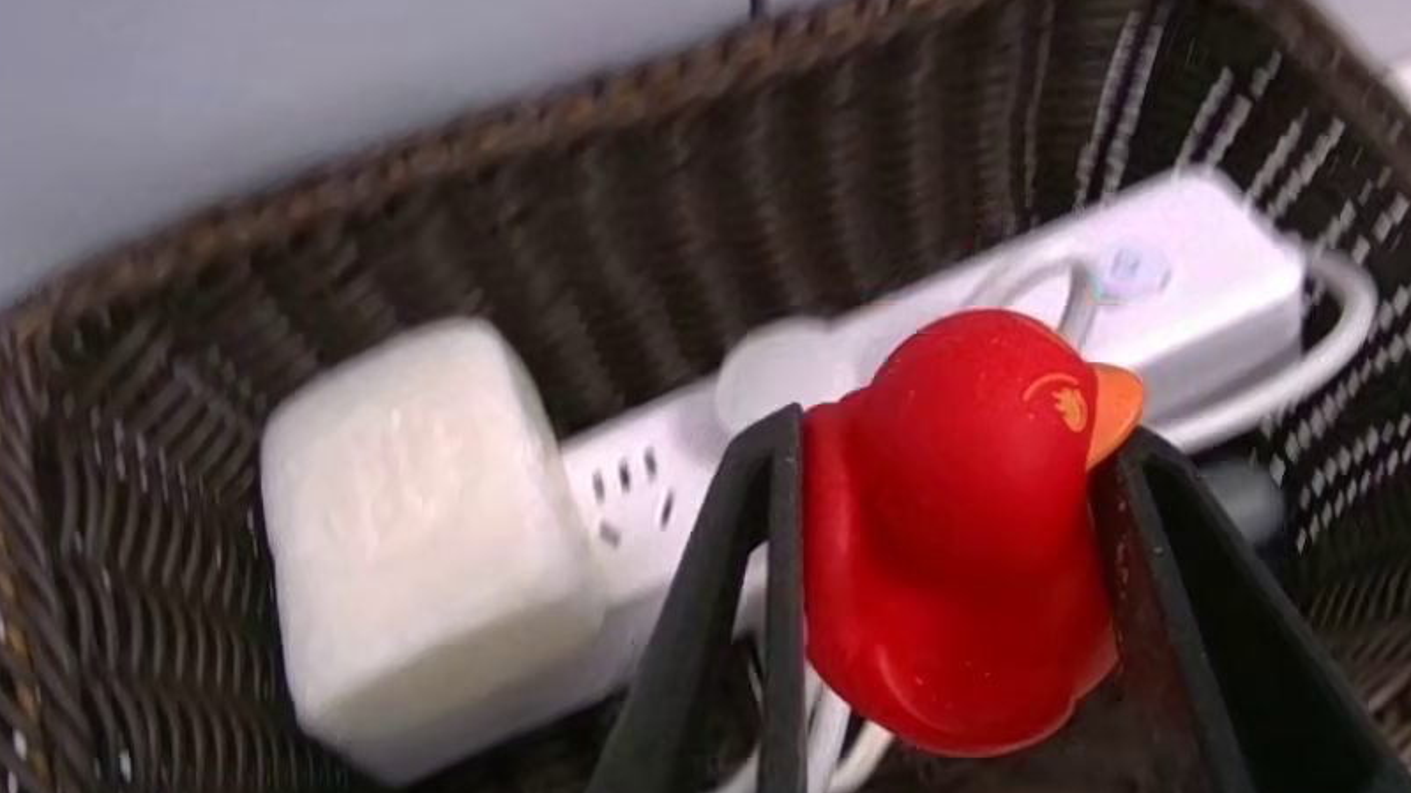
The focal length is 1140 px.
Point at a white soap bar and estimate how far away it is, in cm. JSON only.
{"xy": [440, 589], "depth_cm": 22.0}
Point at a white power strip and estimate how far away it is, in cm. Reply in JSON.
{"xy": [1192, 288], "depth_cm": 24.7}
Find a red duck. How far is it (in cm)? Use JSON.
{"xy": [958, 615], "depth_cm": 12.0}
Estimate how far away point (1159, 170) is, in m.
0.304
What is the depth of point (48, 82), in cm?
20.3
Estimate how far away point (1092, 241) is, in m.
0.259
